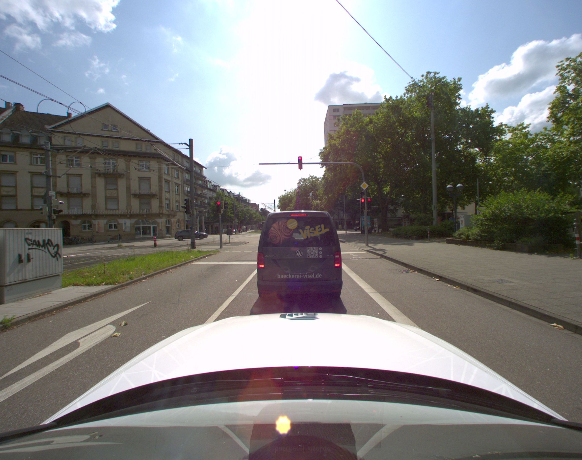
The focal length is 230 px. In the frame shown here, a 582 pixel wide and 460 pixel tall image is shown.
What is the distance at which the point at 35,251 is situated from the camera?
5120 mm

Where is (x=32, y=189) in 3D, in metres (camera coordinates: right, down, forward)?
(-41.33, -6.41, 38.04)

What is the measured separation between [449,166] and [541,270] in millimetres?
27144

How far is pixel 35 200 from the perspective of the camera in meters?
38.4

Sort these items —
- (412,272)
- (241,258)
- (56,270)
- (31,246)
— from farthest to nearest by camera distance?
(241,258) > (412,272) > (56,270) > (31,246)

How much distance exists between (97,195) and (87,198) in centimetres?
151

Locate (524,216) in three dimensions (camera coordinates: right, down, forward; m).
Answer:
(9.29, -0.56, 9.10)

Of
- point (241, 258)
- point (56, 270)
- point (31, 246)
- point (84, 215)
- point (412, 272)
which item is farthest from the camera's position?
point (84, 215)

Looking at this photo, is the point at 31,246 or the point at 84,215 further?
the point at 84,215

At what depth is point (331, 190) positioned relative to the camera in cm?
3538

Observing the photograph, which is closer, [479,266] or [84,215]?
[479,266]

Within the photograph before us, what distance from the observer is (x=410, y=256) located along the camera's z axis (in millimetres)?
9360

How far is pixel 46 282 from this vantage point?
5.37 m

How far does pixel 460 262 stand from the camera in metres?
7.76

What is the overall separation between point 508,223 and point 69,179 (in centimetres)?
5618

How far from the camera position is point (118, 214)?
42.0m

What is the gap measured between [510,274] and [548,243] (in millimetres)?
5274

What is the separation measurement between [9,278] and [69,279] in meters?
1.57

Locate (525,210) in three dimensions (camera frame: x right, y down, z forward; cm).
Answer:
(960, -81, 935)

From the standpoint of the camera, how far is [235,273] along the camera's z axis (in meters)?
7.47

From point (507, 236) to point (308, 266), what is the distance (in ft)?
33.8

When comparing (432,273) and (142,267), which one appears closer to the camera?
(432,273)

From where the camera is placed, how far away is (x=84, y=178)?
133 ft
